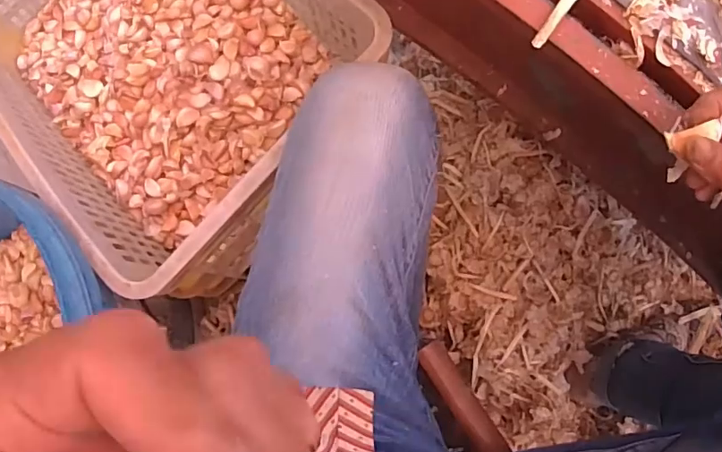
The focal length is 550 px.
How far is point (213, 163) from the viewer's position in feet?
2.15

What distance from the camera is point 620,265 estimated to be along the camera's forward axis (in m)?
0.64

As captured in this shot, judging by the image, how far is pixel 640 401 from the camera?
1.821 feet

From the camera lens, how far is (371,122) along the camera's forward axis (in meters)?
0.39

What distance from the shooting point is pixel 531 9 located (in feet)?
1.08

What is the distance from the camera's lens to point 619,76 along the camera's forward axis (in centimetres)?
32.7

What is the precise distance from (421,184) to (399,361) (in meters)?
0.13

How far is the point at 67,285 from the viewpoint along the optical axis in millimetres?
413

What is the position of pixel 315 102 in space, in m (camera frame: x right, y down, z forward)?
(-0.034, -0.092, 0.402)

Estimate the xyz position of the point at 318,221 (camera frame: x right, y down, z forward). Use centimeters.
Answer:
(-2.9, -0.3, 38.0)

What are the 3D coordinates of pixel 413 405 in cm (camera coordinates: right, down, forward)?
(4.2, 13.9, 40.8)

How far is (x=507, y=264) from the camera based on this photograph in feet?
2.19

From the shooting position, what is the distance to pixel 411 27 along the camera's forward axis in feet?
1.82
